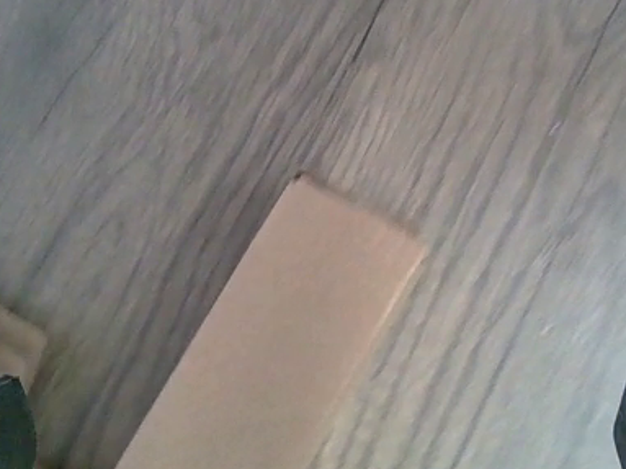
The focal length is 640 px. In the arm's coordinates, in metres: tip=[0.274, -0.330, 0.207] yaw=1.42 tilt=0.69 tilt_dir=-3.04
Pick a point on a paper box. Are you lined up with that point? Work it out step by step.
Paper box: at (267, 386)
Going straight down, the gripper lands at: (418, 355)
Offset right in the picture: about -0.041 m
Offset up in the picture: about -0.005 m
Picture right, in the arm's axes = (cos(yaw), sin(yaw)) = (cos(1.42), sin(1.42)) = (0.150, 0.989)
Picture up, in the arm's axes = (-sin(yaw), cos(yaw)) = (-0.989, 0.150)
Move = offset right * picture right + offset up * picture up = -0.041 * (0.150, 0.989) + (-0.005) * (-0.989, 0.150) = (-0.001, -0.041) m
New position = tip + move = (0.274, -0.330) + (-0.001, -0.041) = (0.273, -0.371) m
Distance to move = sqrt((-0.001)^2 + (-0.041)^2) = 0.041 m
Lined up (within 0.02 m)? 0.041 >= 0.02, so no
